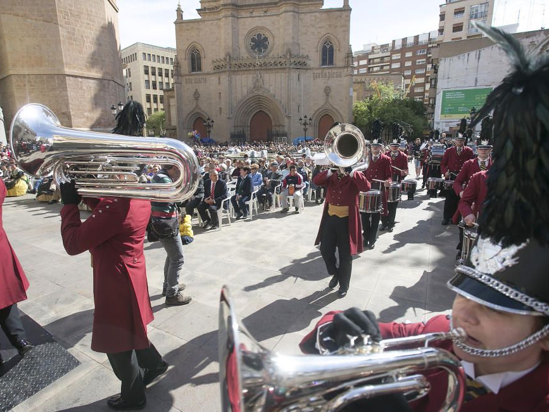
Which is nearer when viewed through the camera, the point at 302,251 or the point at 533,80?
the point at 533,80

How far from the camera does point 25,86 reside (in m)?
21.8

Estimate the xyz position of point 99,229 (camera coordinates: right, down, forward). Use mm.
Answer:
(-1189, 157, 2065)

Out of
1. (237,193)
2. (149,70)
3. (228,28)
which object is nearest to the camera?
(237,193)

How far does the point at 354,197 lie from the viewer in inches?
166

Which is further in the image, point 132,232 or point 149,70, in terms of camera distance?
point 149,70

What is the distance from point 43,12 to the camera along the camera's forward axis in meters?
21.1

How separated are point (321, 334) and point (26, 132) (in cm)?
257

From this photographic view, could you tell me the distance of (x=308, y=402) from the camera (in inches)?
42.0

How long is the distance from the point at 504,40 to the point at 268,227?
6.65 metres

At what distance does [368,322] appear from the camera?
1308 millimetres

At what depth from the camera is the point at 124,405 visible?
2426 millimetres

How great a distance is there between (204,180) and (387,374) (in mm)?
7563

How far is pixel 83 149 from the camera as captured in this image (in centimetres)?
222

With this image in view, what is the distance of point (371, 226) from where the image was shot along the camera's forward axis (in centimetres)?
615

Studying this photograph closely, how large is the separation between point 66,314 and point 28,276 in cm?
176

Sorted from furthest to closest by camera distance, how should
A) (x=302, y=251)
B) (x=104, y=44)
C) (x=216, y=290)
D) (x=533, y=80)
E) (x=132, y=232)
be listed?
(x=104, y=44) → (x=302, y=251) → (x=216, y=290) → (x=132, y=232) → (x=533, y=80)

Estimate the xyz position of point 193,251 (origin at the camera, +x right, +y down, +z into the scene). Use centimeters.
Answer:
(-157, 88, 595)

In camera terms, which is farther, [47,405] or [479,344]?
[47,405]

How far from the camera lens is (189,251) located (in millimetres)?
5944

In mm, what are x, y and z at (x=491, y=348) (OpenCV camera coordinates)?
(772, 507, 1111)

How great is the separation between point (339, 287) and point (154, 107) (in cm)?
6850

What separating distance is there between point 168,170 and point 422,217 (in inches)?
273
